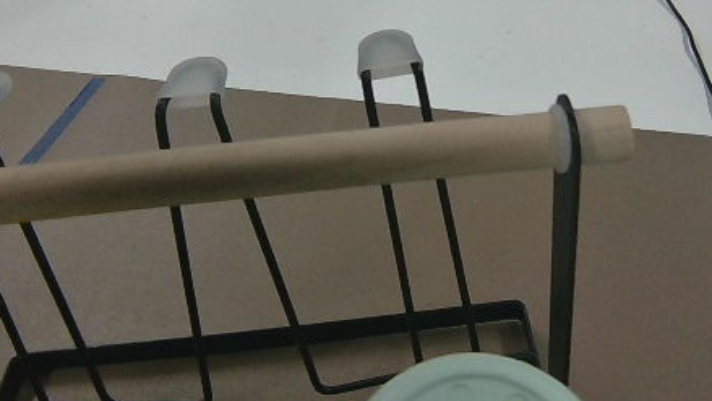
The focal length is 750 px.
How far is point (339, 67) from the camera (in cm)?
66.6
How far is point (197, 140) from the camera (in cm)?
44.8
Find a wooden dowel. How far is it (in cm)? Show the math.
Pixel: (229, 172)
Opposite edges: (229, 144), (235, 199)
Apparent size = sqrt((235 - 229)^2 + (199 - 144)^2) = 55 px
True size ≈ 1.3 cm
Depth = focal length * true size / apparent size = 750 * 1.3 / 55 = 17.7 cm
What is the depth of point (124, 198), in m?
0.18
